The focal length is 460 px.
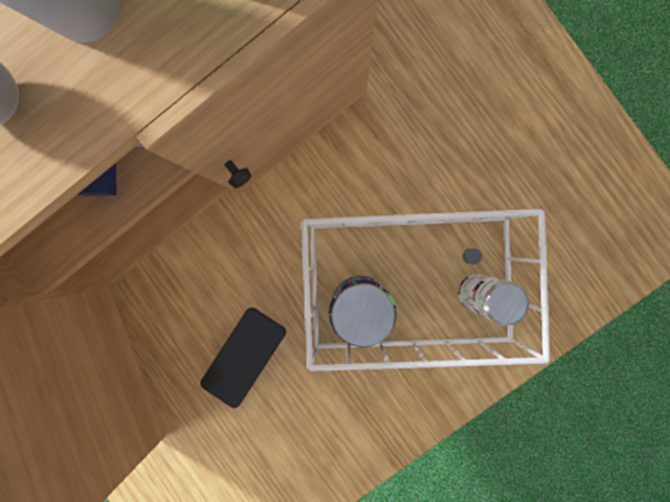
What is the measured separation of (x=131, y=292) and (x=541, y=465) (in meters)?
1.406

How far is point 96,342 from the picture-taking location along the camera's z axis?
0.606 meters

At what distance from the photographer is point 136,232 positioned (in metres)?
0.668

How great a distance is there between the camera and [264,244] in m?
0.680

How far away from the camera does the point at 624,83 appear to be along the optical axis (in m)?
1.465

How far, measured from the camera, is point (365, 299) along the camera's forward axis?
570 millimetres

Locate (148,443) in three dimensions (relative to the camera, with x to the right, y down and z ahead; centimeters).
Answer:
(-25.6, 26.5, 63.4)

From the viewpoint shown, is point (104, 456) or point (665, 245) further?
point (665, 245)

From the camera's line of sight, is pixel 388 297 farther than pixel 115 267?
No

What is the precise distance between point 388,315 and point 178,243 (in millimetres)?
332

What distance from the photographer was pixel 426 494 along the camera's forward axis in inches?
59.05

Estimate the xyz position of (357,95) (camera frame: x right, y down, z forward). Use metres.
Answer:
(0.032, -0.219, 0.652)

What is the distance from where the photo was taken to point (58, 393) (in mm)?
504

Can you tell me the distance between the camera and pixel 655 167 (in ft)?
2.173

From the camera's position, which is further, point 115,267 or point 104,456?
point 115,267

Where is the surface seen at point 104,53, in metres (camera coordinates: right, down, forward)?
(-0.181, -0.155, 0.363)

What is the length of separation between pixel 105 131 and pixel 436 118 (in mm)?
459

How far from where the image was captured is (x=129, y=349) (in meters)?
0.675

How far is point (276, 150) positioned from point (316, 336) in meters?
0.269

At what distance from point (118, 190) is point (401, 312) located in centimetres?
40.6

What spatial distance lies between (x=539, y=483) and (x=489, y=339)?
1.122 m
